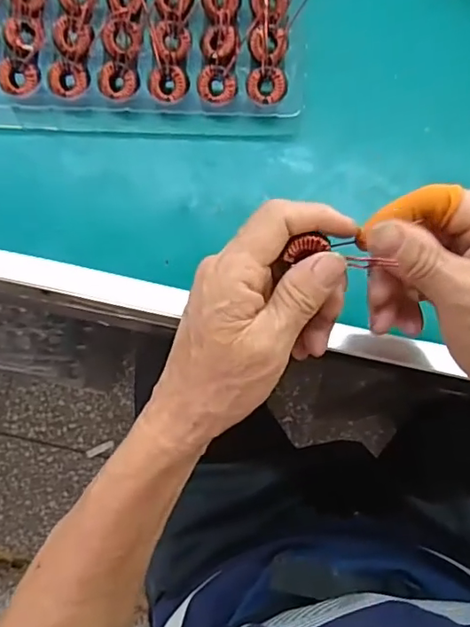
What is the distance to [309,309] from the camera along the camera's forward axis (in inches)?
10.08

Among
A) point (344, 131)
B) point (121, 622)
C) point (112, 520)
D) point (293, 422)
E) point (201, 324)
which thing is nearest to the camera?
point (201, 324)

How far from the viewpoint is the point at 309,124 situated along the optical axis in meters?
0.39

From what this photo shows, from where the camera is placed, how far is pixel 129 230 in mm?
385

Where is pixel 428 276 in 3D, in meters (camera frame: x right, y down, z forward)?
(0.093, -0.017, 0.253)

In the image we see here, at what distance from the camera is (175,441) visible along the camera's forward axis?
0.886 ft

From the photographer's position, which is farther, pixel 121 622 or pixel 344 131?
pixel 344 131

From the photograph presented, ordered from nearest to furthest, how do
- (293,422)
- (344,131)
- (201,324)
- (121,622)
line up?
(201,324)
(121,622)
(344,131)
(293,422)

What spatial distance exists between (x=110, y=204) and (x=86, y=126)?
0.06m

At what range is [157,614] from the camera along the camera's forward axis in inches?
18.98

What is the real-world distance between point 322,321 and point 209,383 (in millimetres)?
72

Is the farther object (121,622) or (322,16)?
(322,16)

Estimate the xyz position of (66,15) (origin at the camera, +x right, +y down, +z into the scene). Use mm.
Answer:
(-115, -205, 401)

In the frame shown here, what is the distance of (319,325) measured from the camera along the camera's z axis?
0.941 feet

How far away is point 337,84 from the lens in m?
0.40

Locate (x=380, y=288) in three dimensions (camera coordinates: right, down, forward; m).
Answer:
(0.075, -0.012, 0.271)

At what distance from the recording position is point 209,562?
18.76 inches

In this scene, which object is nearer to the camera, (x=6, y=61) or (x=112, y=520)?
(x=112, y=520)

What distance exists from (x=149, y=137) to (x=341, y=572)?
1.137ft

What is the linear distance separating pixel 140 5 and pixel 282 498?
41.1 centimetres

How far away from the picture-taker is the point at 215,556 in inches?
18.79

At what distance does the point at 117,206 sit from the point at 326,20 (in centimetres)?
20.4

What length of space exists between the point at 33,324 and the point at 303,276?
0.65 meters
